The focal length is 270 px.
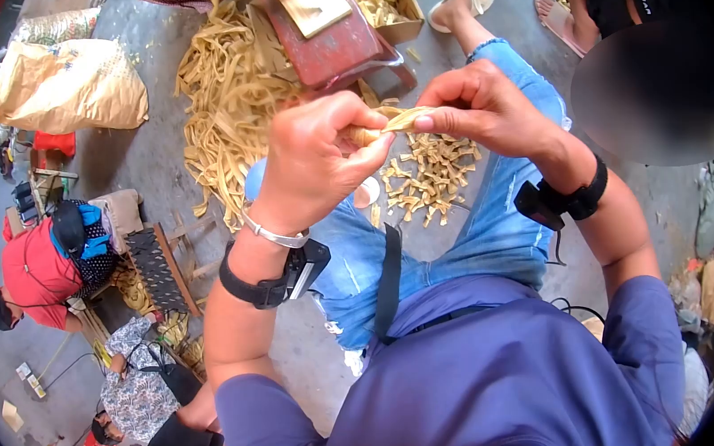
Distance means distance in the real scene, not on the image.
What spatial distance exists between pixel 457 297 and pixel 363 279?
0.14 metres

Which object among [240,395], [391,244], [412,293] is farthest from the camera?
[391,244]

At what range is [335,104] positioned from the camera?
0.535 ft

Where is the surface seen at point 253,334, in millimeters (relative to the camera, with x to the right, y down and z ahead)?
(-103, 114, 246)

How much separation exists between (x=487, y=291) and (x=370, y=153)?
278 millimetres

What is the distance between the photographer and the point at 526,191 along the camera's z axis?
0.805 ft

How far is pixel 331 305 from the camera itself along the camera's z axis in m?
0.43

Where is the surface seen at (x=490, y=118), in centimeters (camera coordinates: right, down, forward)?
(9.7, -7.3, 17.0)

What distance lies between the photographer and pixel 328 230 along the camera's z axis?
37.0 centimetres

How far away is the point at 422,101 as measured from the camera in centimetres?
19.4

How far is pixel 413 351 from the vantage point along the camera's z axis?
0.788 ft

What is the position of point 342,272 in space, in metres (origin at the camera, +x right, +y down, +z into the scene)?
(-0.020, 0.070, 0.387)

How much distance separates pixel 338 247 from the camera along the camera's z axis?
38.2cm

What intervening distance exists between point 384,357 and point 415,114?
0.22 m

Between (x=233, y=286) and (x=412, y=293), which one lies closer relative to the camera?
(x=233, y=286)

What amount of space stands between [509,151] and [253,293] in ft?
0.78

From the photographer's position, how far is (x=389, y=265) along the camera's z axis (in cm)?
42.5

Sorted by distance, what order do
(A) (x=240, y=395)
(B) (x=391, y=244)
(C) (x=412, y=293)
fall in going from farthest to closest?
(B) (x=391, y=244) → (C) (x=412, y=293) → (A) (x=240, y=395)

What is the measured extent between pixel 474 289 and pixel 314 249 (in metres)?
0.23

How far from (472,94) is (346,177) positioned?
113 mm

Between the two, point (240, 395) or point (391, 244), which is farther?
point (391, 244)

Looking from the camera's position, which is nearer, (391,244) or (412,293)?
(412,293)

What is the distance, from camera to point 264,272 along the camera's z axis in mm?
213
